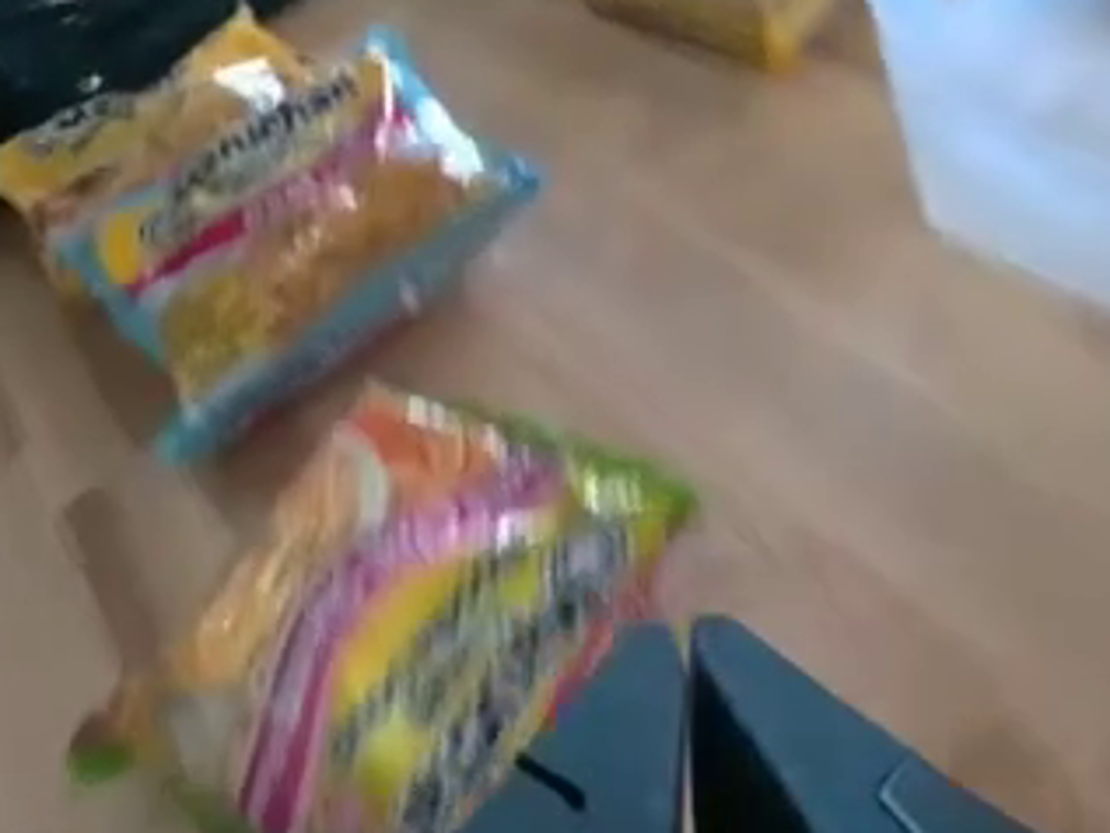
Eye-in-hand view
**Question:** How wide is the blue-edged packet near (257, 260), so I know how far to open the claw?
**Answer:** 12.8 cm.

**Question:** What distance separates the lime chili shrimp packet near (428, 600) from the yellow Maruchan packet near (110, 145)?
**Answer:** 28.1 cm.

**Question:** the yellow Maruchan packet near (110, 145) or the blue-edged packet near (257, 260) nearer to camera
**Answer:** The blue-edged packet.

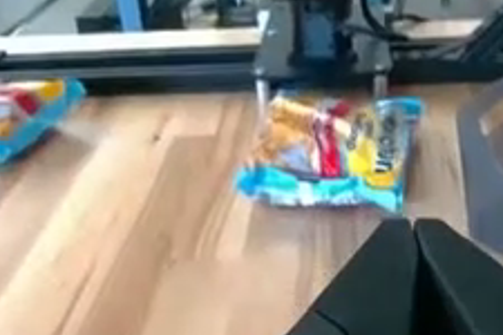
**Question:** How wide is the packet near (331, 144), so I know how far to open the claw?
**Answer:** 10.5 cm.

